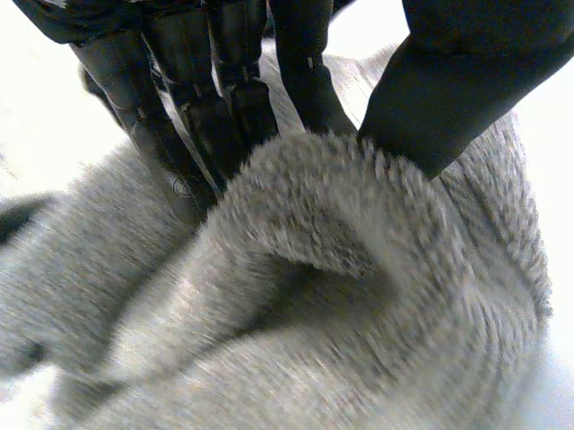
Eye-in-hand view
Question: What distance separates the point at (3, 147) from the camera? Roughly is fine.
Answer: 58 centimeters

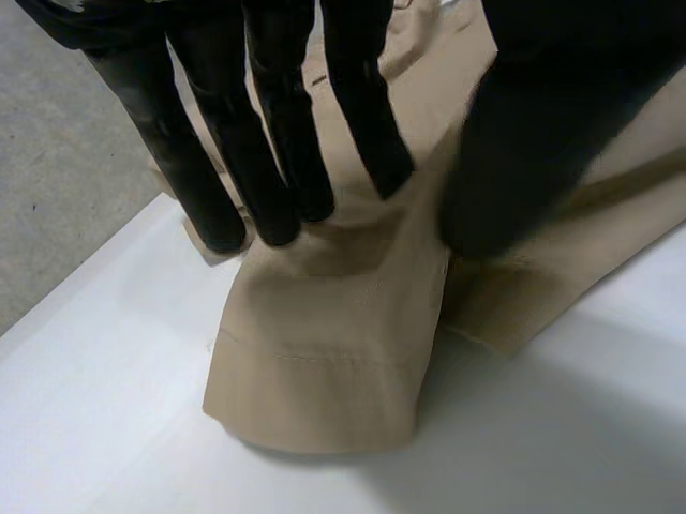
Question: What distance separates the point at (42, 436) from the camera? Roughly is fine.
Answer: 27 centimeters

